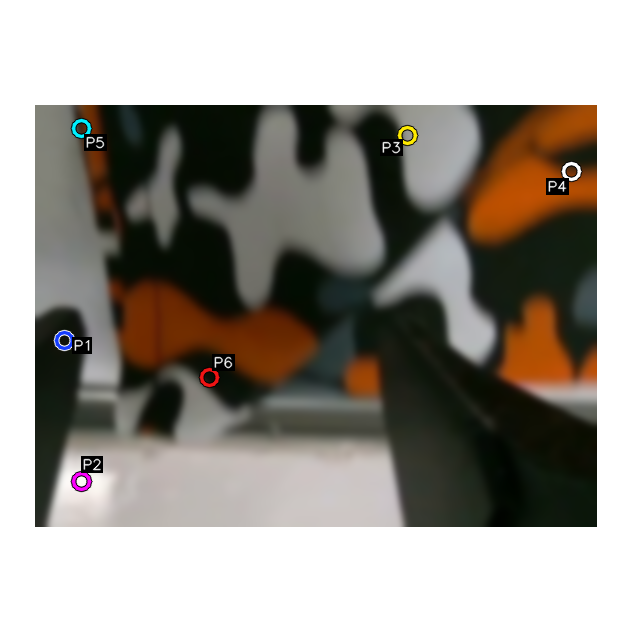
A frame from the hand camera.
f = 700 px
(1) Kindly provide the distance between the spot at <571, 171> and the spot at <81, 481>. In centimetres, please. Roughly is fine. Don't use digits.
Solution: twenty centimetres
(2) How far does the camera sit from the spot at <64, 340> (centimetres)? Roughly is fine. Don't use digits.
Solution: fourteen centimetres
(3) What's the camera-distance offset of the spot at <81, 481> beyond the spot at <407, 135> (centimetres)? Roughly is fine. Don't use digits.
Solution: ten centimetres
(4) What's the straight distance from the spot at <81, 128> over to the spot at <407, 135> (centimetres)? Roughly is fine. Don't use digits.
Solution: eight centimetres
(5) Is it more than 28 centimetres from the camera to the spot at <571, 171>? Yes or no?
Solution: no
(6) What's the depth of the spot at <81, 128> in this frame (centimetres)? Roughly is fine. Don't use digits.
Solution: sixteen centimetres
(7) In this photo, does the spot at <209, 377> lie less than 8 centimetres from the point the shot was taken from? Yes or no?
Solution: no
